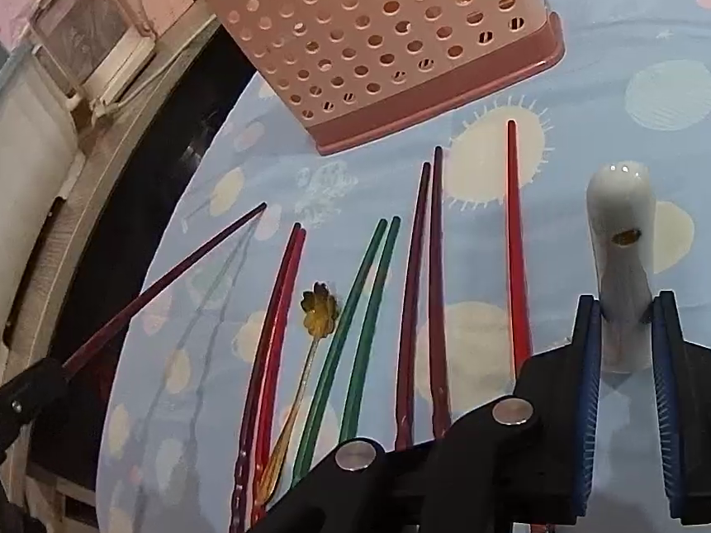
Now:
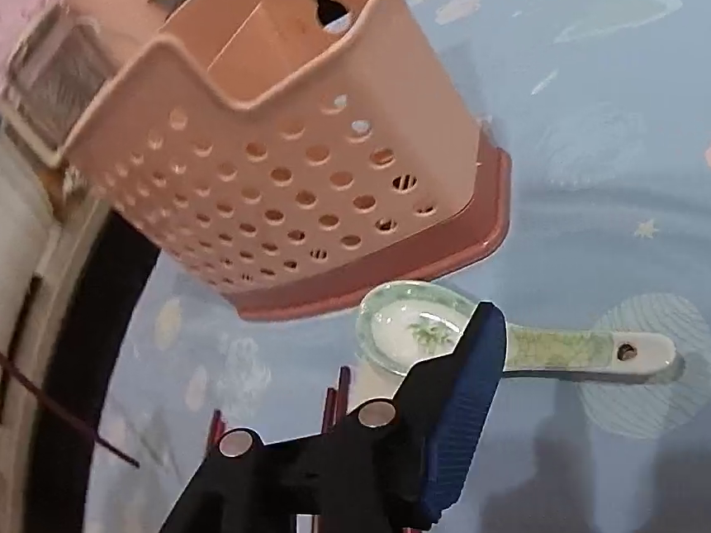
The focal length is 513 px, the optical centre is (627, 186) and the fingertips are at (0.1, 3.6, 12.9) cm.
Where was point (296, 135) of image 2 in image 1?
out of view
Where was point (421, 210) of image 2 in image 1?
[514, 26]
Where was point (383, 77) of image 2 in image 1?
out of view
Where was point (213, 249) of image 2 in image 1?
[330, 67]
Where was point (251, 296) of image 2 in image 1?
[343, 121]
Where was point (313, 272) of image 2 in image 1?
[415, 82]
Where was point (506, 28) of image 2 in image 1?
out of view
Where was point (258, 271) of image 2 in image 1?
[365, 87]
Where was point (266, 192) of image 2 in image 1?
[404, 7]
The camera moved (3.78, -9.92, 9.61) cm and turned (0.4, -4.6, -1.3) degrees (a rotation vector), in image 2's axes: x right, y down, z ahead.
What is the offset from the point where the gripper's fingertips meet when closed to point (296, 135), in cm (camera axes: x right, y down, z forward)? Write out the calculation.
Match in image 1: out of view, so can't triangulate
Depth by eye ≈ 14.4 cm
Right of the camera ≈ -11.0 cm
Down from the camera ≈ -1.7 cm
From the fingertips = (right, down, depth) - fingertips = (-11.0, -1.7, 14.4) - (0.1, 3.6, 12.9) = (-11.1, -5.3, 1.5) cm
If I closed now, would that point be between the fingertips? no
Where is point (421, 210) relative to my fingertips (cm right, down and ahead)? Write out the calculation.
Match in image 1: (514, 26)
Lens distortion: too large to triangulate
Depth by eye ≈ 18.3 cm
Right of the camera ≈ -7.8 cm
Down from the camera ≈ 0.9 cm
From the fingertips = (right, down, depth) - fingertips = (-7.8, 0.9, 18.3) - (0.1, 3.6, 12.9) = (-7.9, -2.7, 5.4) cm
If I closed now, would that point be between the fingertips? no
